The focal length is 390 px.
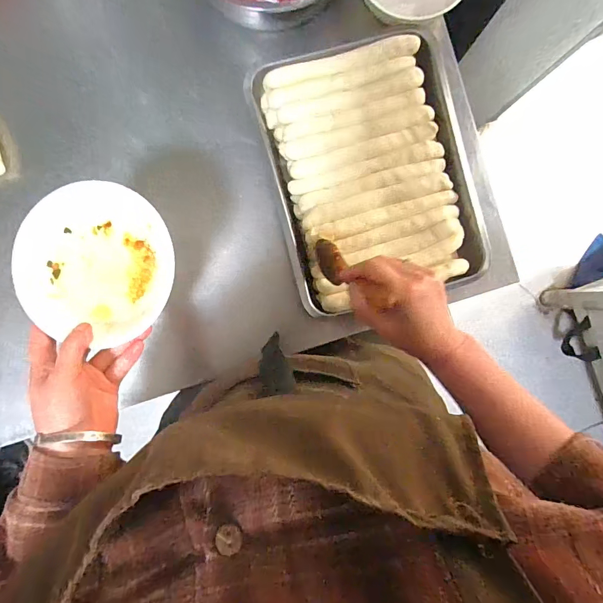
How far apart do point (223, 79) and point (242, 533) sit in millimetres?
713

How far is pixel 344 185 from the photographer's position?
0.50 metres

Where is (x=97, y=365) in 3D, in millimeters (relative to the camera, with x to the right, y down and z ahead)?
(-186, 59, 355)

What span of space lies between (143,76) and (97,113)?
0.395ft

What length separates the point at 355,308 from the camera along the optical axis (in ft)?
1.19

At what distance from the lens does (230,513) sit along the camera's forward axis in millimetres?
171

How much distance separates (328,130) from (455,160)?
0.17m

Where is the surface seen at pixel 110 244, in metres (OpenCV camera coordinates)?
(-0.182, -0.055, 0.371)

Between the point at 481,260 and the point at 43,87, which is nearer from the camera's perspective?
the point at 481,260

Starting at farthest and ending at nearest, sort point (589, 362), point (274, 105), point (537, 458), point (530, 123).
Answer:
point (530, 123) > point (589, 362) > point (274, 105) > point (537, 458)

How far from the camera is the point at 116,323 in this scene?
36.2 cm

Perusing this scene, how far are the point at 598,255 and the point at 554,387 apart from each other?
470mm

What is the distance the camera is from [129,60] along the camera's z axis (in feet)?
2.31

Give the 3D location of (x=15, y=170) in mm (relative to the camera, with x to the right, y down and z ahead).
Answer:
(-410, -188, 557)

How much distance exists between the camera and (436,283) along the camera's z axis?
0.35 m

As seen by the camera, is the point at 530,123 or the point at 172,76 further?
the point at 530,123

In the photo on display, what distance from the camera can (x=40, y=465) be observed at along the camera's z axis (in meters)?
0.28

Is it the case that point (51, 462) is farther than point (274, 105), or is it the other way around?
point (274, 105)

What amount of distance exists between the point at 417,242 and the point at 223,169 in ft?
0.90

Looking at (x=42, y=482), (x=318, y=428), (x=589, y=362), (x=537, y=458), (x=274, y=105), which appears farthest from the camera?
(x=589, y=362)

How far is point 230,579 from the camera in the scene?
152 mm

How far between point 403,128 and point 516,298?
1.08 m

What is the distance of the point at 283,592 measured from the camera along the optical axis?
0.15 metres
